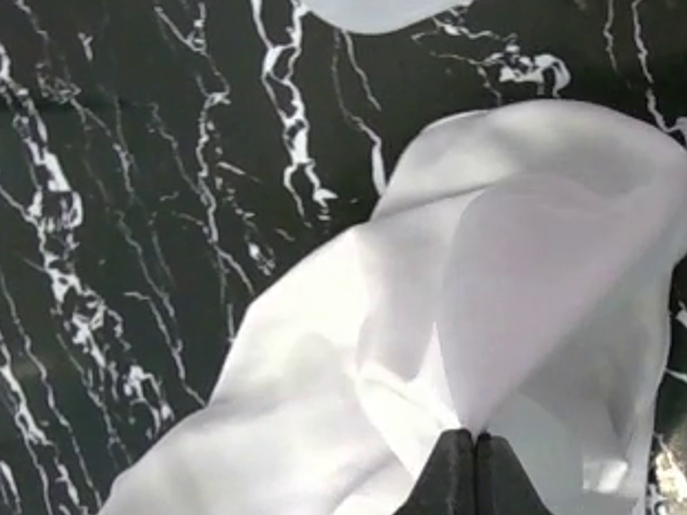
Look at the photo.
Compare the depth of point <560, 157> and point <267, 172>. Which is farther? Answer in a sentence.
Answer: Point <267, 172> is more distant.
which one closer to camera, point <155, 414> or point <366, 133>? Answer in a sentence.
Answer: I'd say point <366, 133>.
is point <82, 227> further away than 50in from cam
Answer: No
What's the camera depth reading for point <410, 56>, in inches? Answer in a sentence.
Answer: The camera is 15.5in from point <410, 56>.
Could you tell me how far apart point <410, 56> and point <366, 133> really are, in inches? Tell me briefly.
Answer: 1.7in
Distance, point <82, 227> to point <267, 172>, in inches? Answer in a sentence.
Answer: That's roughly 6.2in.
